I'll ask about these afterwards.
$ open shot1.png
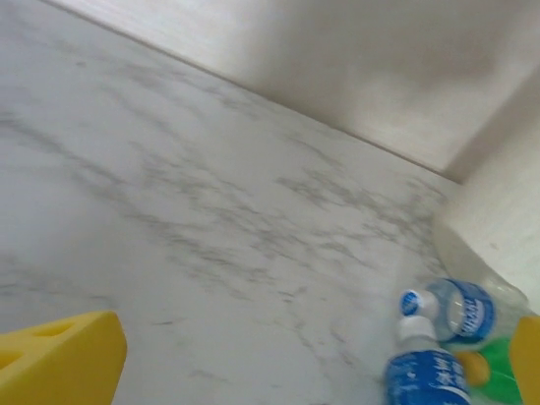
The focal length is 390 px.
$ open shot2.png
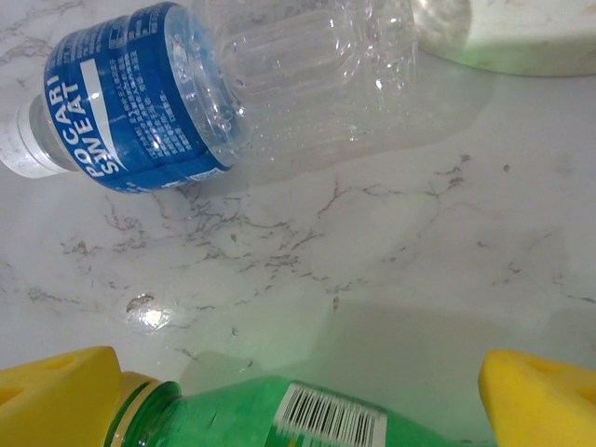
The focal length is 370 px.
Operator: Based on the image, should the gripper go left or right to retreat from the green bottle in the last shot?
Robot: right
